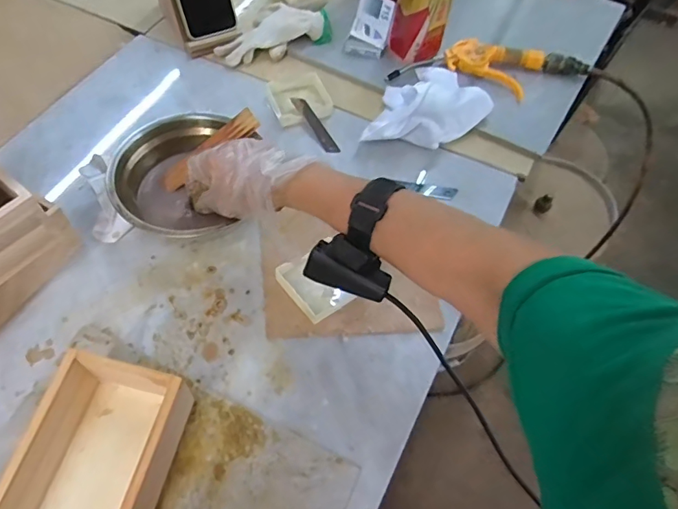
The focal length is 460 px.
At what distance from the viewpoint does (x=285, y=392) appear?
431mm

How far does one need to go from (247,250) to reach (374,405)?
21.5 centimetres

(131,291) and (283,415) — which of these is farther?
(131,291)

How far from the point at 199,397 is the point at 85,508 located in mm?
127

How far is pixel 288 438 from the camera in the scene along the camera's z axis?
39.9 cm

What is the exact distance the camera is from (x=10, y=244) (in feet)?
1.223

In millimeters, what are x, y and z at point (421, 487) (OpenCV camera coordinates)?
(180, 523, 1035)

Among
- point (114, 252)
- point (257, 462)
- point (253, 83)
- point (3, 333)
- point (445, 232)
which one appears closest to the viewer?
point (445, 232)

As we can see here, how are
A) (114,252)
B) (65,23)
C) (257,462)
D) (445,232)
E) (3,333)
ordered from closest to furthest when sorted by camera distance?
(445,232) → (257,462) → (3,333) → (114,252) → (65,23)

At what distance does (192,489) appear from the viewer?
36.4 centimetres

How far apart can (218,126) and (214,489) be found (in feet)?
1.274

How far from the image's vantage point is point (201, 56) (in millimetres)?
697

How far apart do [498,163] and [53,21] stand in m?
0.746

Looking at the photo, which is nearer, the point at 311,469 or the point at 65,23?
the point at 311,469

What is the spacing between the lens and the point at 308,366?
0.447 m

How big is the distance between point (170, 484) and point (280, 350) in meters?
0.155

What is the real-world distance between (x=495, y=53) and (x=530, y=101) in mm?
86

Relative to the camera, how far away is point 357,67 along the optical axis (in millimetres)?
707

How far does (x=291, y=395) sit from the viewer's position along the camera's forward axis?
1.412 ft

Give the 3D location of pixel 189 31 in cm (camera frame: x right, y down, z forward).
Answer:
(-22.7, -33.1, 69.1)

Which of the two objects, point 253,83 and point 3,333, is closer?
point 3,333

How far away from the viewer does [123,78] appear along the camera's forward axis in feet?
2.152

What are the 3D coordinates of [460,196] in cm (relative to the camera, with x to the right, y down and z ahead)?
(14.3, -6.8, 59.7)
